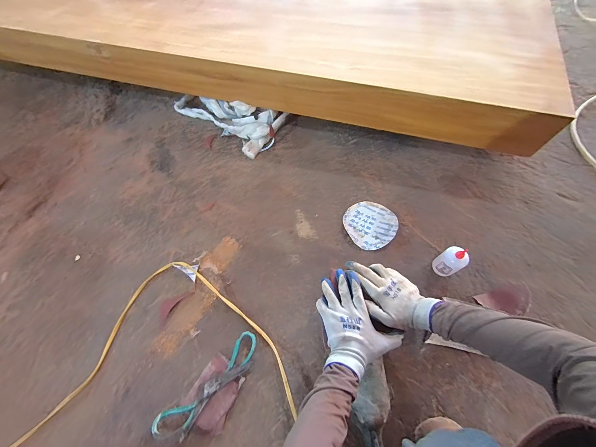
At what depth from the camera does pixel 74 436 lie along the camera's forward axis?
1.826 ft

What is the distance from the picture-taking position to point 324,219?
30.06 inches

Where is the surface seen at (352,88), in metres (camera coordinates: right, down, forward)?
(0.156, -0.386, 0.725)

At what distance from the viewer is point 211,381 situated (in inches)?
22.17

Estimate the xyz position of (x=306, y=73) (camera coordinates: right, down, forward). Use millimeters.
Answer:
(23, -440, 742)

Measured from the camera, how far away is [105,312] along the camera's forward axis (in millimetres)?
677

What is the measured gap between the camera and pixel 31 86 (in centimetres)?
110.9

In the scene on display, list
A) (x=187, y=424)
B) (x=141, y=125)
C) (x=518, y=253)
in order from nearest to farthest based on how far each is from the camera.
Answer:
(x=187, y=424)
(x=518, y=253)
(x=141, y=125)

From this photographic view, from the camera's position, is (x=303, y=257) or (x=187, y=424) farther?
(x=303, y=257)

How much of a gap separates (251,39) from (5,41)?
1020mm

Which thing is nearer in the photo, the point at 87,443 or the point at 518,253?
the point at 87,443

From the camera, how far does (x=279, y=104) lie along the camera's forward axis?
0.873m

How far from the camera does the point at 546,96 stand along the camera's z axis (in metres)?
0.633

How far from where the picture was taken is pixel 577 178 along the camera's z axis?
0.778 metres

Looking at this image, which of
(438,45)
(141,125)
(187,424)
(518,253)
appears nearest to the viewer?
(187,424)

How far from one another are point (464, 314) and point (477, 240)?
0.387 metres

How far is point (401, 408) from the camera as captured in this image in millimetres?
543

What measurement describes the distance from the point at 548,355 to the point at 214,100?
1069mm

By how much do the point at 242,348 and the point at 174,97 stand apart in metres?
1.025

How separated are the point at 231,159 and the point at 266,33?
0.418 meters

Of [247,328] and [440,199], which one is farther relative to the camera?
[440,199]

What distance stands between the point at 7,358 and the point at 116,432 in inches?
14.25

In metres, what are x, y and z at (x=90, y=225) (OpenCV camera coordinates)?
(-0.664, 0.006, 0.809)
